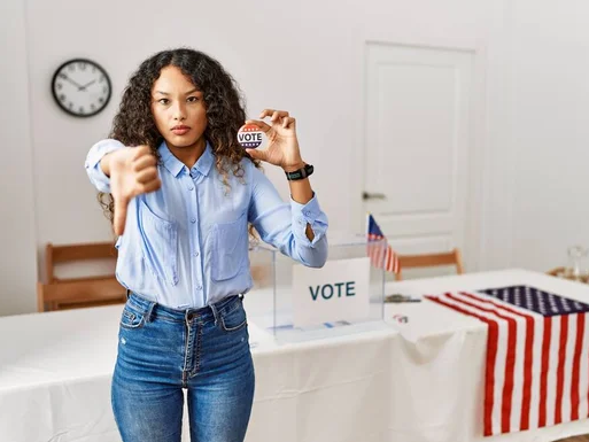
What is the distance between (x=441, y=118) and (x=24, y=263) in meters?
2.94

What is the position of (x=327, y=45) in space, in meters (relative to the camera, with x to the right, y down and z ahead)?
(0.22, -1.14, 4.01)

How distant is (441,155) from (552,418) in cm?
254

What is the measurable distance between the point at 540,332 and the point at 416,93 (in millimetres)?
2490

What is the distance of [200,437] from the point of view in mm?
1175

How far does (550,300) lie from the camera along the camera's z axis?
2501mm

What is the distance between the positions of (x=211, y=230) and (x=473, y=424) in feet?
4.91

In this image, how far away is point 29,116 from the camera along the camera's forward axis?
3248mm

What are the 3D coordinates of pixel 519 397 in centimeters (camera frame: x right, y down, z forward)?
(82, 64, 225)

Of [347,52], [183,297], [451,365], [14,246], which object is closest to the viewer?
[183,297]

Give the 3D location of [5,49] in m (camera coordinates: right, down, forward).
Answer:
(-1.47, -0.87, 3.15)

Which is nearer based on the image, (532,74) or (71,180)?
(71,180)

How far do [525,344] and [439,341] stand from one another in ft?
1.20

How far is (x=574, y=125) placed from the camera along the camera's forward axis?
3983mm

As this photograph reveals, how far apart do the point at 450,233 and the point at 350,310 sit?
2.79 meters

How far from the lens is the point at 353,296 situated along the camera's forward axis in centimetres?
203

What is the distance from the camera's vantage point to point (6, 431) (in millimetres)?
1600

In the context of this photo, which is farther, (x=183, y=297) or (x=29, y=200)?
(x=29, y=200)

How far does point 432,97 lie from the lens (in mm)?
4446

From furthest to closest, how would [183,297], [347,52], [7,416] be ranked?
[347,52] > [7,416] > [183,297]

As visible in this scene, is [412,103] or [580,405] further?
[412,103]

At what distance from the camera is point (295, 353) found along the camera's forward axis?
192cm

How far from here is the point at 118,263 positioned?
1.15 metres
